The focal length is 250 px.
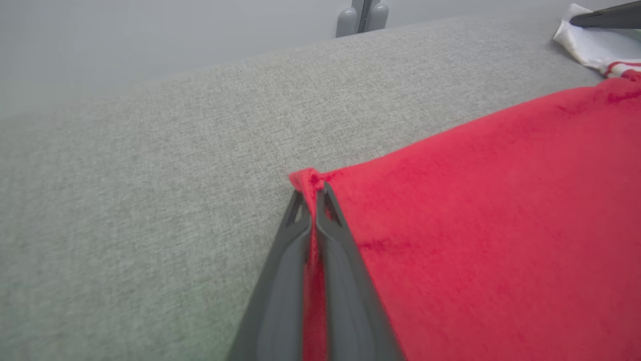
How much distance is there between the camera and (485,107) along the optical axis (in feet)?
0.496

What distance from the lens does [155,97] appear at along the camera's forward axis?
0.154 meters

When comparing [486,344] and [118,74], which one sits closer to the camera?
[486,344]

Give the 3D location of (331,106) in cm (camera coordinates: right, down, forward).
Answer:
(0.7, -4.1, 14.8)

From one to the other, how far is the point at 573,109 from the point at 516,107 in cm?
4.0

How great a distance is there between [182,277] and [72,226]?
59mm

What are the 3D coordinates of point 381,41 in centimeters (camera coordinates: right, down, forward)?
(4.9, -10.7, 19.7)

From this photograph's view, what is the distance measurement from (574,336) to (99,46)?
22.30 inches

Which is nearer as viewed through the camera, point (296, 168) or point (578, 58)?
point (296, 168)

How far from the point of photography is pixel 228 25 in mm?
392

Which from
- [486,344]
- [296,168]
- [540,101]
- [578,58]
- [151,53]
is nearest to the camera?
[486,344]

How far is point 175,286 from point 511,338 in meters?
0.127

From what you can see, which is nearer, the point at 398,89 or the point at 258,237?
the point at 258,237

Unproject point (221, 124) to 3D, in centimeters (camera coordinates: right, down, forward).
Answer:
(-5.7, -2.9, 13.9)

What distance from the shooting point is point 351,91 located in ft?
0.516

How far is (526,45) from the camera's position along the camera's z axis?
0.200 metres

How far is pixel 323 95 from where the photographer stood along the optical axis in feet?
0.507

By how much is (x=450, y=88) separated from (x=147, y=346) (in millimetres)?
203

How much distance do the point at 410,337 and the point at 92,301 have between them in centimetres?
11.8

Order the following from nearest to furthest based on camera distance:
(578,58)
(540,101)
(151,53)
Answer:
(540,101)
(578,58)
(151,53)

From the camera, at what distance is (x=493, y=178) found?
0.125m

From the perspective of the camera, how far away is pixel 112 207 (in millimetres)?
108

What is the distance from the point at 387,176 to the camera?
12.1cm
